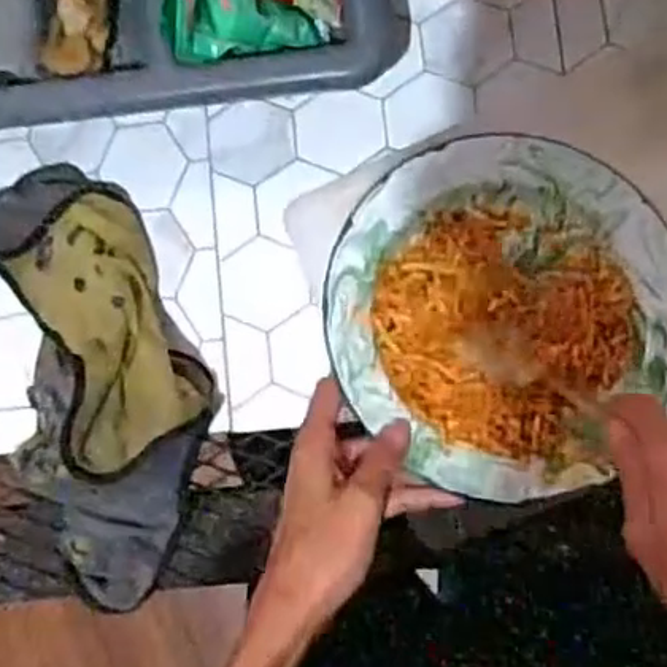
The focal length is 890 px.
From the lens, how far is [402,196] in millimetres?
551

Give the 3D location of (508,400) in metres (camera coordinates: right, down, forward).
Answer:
(0.104, 0.039, 0.535)

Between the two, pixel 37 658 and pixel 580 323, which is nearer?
pixel 580 323

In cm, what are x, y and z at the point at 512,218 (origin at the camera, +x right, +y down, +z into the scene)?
(11.3, -7.3, 56.0)

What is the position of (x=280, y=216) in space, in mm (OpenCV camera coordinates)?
(-37, -81, 615)

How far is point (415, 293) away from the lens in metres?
0.550

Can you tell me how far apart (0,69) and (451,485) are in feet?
1.215

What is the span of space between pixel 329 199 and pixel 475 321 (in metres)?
0.139

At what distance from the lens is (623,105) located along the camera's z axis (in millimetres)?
582

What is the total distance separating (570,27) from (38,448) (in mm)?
447

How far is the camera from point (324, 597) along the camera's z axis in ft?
1.549

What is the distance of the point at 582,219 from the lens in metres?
0.551

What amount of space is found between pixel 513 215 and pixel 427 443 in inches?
6.00

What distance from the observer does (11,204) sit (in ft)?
2.013

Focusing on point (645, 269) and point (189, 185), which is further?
point (189, 185)

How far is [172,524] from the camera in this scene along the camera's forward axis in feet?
2.020

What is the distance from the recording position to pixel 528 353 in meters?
0.540

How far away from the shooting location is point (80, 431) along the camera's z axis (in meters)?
0.569

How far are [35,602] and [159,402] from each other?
0.591 ft

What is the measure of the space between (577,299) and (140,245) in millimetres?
293
